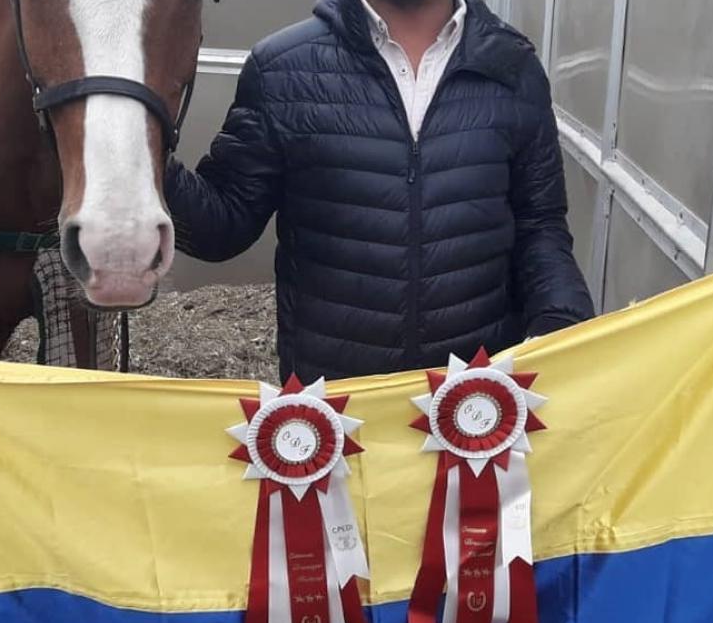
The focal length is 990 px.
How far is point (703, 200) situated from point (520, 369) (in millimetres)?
647

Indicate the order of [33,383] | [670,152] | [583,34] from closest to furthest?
[33,383] < [670,152] < [583,34]

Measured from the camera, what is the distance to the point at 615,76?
2.55 meters

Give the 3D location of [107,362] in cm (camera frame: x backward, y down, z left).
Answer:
(-268, 14, 68)

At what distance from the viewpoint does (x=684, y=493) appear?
59.5 inches

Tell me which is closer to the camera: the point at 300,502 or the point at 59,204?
the point at 300,502

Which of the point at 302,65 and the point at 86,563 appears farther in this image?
the point at 302,65

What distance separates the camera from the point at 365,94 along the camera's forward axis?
5.55 feet

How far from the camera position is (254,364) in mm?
4422

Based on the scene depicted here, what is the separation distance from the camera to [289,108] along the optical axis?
1720mm

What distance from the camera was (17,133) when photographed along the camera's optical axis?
2.02 m

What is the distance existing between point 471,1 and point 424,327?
59 cm

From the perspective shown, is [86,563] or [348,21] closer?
[86,563]

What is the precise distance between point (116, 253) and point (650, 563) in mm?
899

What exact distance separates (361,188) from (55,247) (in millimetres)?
886

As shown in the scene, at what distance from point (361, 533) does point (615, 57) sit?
1.60 metres

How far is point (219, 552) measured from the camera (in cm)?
143

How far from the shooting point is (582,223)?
10.4 ft

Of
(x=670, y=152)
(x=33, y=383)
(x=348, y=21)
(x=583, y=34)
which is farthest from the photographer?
(x=583, y=34)

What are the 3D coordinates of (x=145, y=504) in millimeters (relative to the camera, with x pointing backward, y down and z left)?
(-1403, 270, 296)

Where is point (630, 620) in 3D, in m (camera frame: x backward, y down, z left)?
(-1.51, 0.45, -0.40)

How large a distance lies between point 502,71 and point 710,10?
420mm

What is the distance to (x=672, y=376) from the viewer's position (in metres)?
1.49
